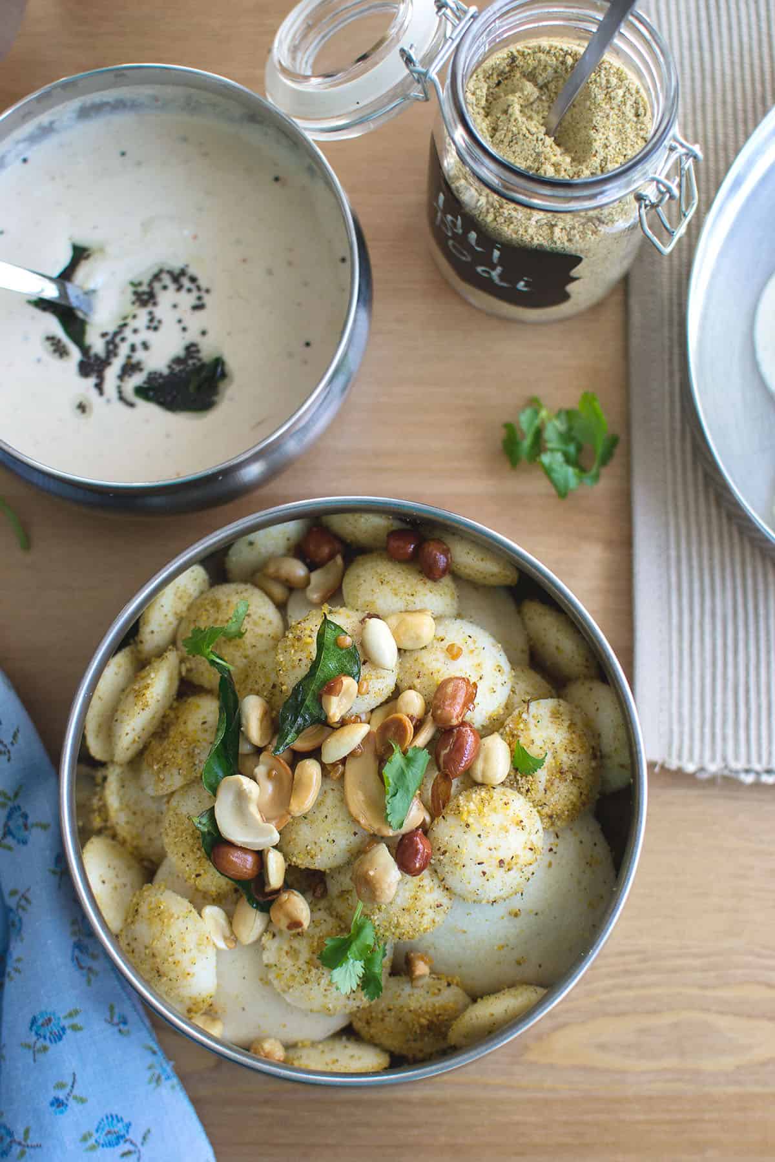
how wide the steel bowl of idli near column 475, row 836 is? 0.190 meters
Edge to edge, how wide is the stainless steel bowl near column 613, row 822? 0.183 meters
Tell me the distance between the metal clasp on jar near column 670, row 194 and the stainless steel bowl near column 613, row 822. 0.203 meters
